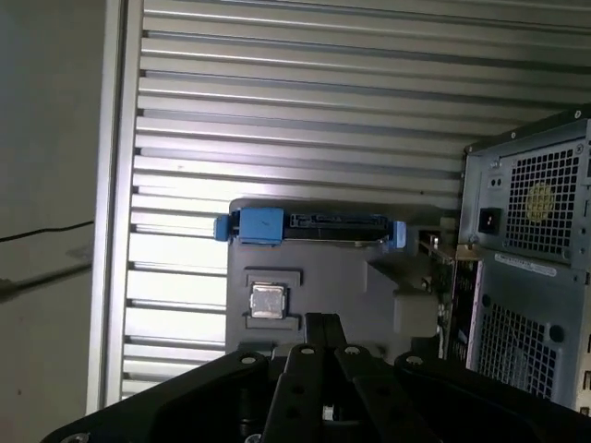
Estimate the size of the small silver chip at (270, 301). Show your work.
Real size ≈ 3.4 cm
Edge pixels: (250, 300), (284, 302)
Apparent size = sqrt((284 - 250)^2 + (302 - 300)^2) = 34 px
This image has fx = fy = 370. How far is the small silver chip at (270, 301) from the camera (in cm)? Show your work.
Distance from the camera = focal length * real size / apparent size = 370 * 3.4 / 34 = 37.0 cm
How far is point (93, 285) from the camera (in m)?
0.376
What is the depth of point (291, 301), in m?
0.375
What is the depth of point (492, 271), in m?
0.305
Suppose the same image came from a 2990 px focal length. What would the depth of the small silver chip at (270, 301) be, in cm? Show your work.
Distance from the camera = focal length * real size / apparent size = 2990 * 3.4 / 34 = 299.0 cm
